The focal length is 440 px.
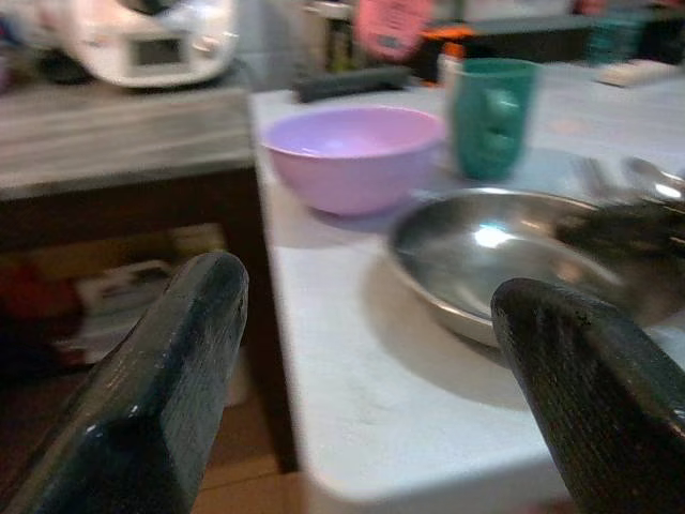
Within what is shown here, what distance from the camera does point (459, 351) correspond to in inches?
8.73

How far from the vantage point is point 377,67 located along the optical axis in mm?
749

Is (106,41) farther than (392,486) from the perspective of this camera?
Yes

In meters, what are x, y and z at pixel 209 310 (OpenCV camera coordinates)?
(-0.024, 0.010, 0.075)

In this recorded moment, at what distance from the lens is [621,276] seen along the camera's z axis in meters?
0.254

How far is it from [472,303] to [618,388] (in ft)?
0.626

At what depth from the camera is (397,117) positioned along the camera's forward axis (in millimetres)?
387

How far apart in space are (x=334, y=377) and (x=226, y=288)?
14.0cm

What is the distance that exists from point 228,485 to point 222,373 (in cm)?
94.9

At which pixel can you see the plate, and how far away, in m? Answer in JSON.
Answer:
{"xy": [503, 258], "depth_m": 0.282}

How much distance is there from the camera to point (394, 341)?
9.11 inches

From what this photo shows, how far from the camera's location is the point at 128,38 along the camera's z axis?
0.782 m

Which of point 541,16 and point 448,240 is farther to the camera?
point 541,16

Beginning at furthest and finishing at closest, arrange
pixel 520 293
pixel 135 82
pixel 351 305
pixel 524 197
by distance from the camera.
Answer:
pixel 135 82 → pixel 524 197 → pixel 351 305 → pixel 520 293

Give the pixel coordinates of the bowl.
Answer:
(354, 150)

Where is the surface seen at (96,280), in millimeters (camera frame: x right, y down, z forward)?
(-589, 62, 1013)

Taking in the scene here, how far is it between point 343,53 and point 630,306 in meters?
0.760

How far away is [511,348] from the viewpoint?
9.4 cm

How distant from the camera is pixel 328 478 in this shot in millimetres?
170
